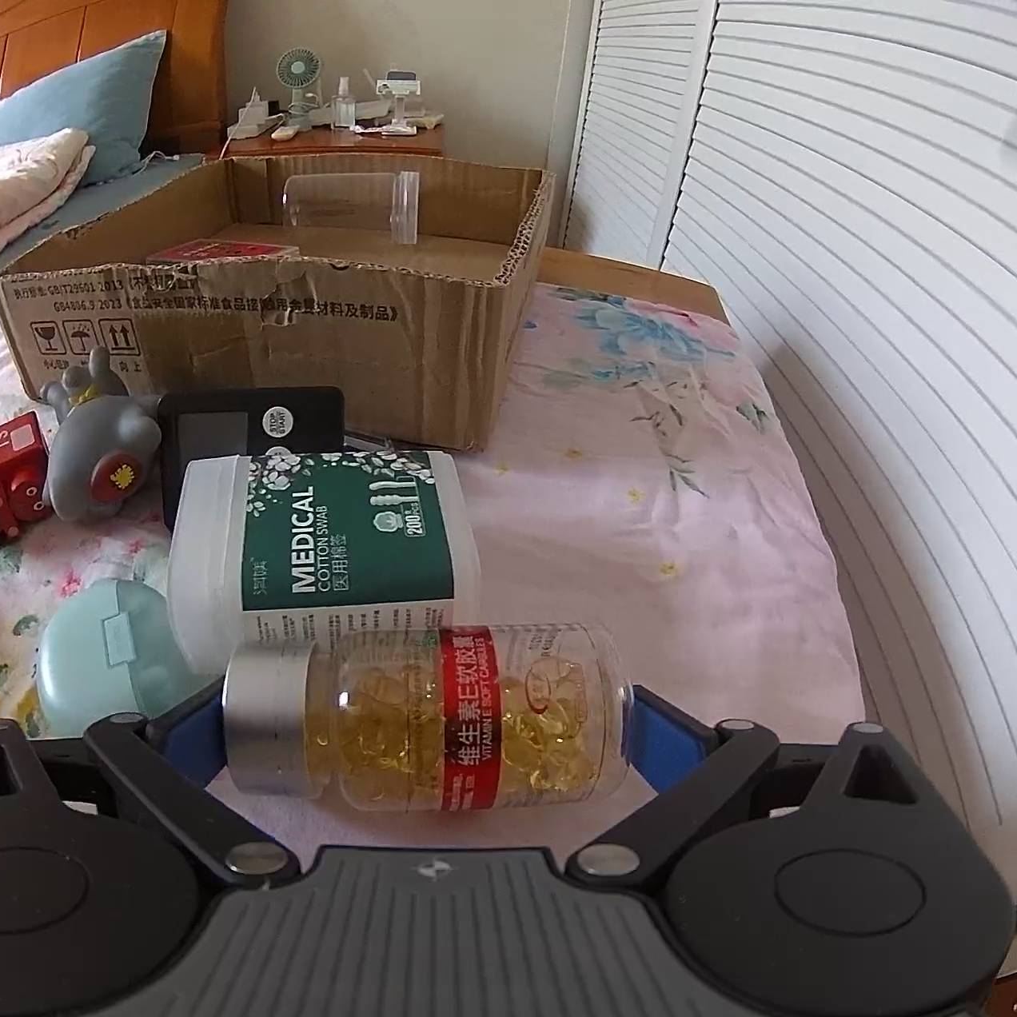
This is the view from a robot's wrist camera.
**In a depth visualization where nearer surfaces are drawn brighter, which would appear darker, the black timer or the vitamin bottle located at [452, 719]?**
The black timer.

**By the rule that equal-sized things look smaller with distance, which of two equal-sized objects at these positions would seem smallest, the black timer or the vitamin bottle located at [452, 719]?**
The black timer.

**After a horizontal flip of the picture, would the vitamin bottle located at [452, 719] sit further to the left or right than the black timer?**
Left.

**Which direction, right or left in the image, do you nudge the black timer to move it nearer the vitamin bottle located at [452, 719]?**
Right.

